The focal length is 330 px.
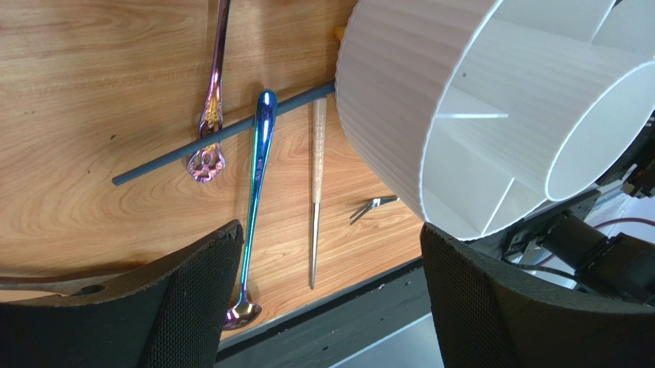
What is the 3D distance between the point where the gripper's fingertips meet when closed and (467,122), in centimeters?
8.2

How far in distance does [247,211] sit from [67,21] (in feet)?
0.43

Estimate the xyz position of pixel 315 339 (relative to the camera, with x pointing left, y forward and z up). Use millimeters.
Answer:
(18, 362, -167)

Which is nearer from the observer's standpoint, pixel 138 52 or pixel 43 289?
pixel 138 52

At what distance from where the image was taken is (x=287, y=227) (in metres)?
0.25

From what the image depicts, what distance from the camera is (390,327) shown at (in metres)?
0.43

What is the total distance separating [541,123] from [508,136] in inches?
0.56

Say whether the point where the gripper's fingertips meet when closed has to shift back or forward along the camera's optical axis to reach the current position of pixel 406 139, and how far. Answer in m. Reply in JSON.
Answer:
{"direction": "back", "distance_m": 0.018}

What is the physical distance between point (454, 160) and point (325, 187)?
0.09 meters

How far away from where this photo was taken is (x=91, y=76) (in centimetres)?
14.2

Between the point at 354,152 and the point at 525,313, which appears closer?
the point at 525,313

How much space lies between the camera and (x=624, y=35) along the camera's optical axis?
16.7cm

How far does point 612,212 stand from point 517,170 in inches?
26.01

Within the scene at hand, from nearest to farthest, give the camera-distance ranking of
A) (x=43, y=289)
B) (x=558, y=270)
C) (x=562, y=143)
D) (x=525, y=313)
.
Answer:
(x=525, y=313), (x=562, y=143), (x=43, y=289), (x=558, y=270)

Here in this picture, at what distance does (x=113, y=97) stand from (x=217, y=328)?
0.373 feet

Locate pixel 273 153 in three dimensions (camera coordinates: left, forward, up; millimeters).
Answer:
(37, 208, 21)

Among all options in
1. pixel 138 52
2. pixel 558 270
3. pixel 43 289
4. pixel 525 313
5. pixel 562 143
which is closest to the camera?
pixel 525 313

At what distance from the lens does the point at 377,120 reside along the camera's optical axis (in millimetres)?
147

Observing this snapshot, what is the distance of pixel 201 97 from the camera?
169 millimetres

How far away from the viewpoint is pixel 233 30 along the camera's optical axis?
0.16 meters

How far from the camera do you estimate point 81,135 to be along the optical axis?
153mm

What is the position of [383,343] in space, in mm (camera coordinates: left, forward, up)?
(-69, 451, -213)

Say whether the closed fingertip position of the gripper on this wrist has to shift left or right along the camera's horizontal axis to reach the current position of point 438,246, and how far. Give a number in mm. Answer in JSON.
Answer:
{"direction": "right", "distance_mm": 40}

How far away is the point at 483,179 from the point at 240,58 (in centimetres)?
14.4

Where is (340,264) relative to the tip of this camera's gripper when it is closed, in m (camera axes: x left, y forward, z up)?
(-0.008, 0.160, -0.053)

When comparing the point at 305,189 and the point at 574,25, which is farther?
the point at 305,189

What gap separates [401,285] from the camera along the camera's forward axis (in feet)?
1.27
